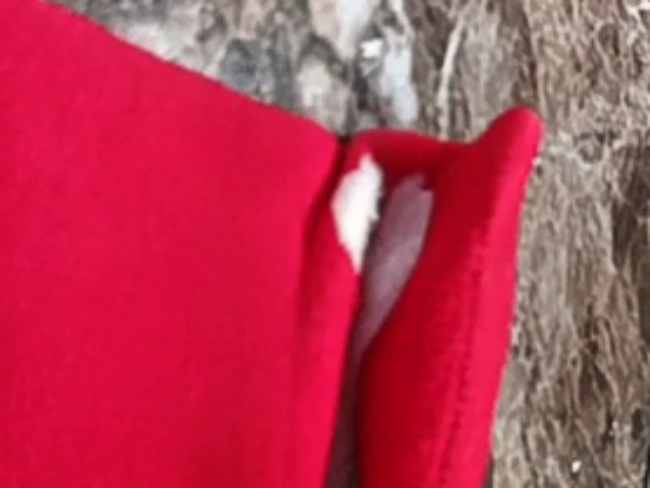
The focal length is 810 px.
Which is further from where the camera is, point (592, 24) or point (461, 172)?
point (592, 24)

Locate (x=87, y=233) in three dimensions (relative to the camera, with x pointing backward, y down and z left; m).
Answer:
(-0.075, -0.001, 0.023)

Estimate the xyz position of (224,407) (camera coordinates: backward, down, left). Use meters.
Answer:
(-0.084, 0.017, 0.011)

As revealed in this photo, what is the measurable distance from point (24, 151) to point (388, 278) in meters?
0.044

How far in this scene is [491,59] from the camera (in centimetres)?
12.2

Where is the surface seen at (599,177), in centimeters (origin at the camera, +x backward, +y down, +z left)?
(-14.2, -1.2, -5.0)

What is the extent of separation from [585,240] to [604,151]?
18 millimetres

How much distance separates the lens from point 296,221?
0.302 feet

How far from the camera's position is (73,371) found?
0.241ft

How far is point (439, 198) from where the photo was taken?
95mm

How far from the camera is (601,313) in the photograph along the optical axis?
0.142 metres

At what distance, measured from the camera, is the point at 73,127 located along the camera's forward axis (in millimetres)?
74

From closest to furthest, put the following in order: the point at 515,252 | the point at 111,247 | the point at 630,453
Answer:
the point at 111,247
the point at 515,252
the point at 630,453

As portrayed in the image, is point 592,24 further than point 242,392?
Yes

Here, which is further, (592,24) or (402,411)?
(592,24)

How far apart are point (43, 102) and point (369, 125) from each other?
0.154 feet

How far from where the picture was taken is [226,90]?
0.087 m

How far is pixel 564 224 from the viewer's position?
0.134 meters

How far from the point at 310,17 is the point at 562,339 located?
71mm

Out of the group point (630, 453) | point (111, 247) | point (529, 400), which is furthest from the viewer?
point (630, 453)

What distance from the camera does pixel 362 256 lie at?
9.5 cm

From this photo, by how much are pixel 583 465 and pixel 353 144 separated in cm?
7.8
